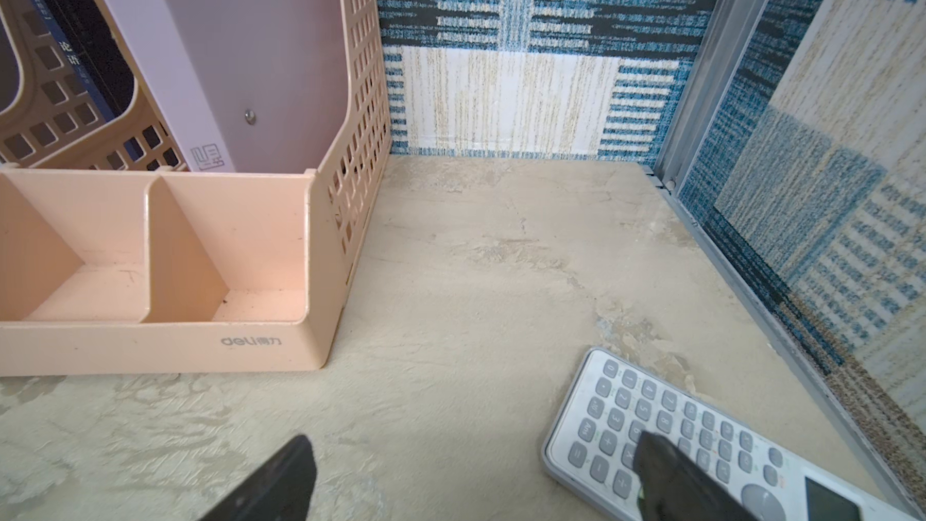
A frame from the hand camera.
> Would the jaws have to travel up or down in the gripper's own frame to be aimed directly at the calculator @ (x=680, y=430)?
down
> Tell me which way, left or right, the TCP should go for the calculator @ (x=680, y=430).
right
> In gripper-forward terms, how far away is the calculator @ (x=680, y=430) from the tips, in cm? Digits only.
7.2
